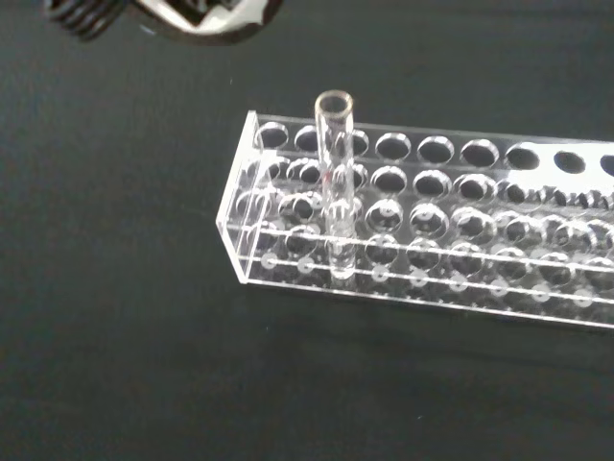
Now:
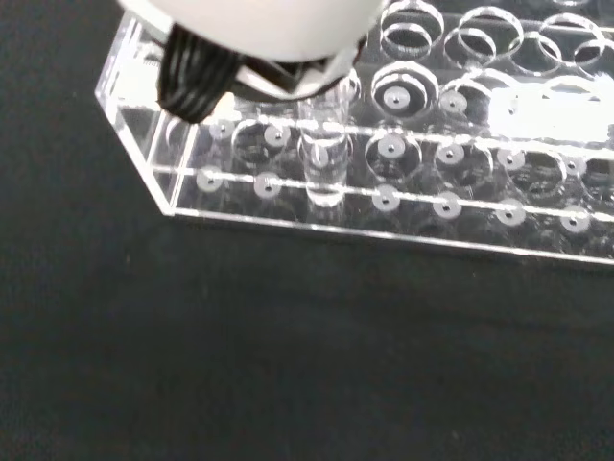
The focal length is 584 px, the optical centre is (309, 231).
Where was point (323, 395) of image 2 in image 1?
[340, 396]
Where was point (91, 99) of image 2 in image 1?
[194, 208]
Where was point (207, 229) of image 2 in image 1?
[268, 292]
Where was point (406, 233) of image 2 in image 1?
[394, 296]
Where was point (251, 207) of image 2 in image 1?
[295, 279]
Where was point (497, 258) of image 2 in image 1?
[450, 313]
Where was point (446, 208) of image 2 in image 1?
[418, 281]
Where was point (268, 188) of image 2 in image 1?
[305, 267]
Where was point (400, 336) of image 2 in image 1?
[388, 361]
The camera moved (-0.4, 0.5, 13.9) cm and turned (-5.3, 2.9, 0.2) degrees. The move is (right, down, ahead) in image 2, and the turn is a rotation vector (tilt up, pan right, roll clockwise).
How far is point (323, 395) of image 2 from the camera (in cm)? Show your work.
Same point in image 1: (340, 396)
Lens distortion: small
Without the rotation = (340, 396) rotated by (5.3, -2.9, -0.2) degrees = (311, 339)
Disparity in y = 339 - 395 = -56 px
Pixels from centre = 339 - 231 = 108 px
Depth = (focal length · move down - pixels from centre · move ahead) / disparity = (584 · 0.5 - 108 · 13.9) / (-56) = (292 - 1501.2) / (-56) = -1209.2 / (-56) = 21.6 cm
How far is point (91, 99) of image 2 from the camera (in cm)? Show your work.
Same point in image 1: (194, 208)
Lens distortion: small
Without the rotation = (194, 208) rotated by (5.3, -2.9, -0.2) degrees = (162, 153)
Disparity in x = 162 - 91 = 71 px
Pixels from centre = 162 - 309 = -147 px
Depth = (focal length · move right - pixels from centre · move ahead) / disparity = (584 · (-0.4) - (-147) · 13.9) / 71 = (-233.6 - (-2043.3)) / 71 = 1809.7 / 71 = 25.5 cm
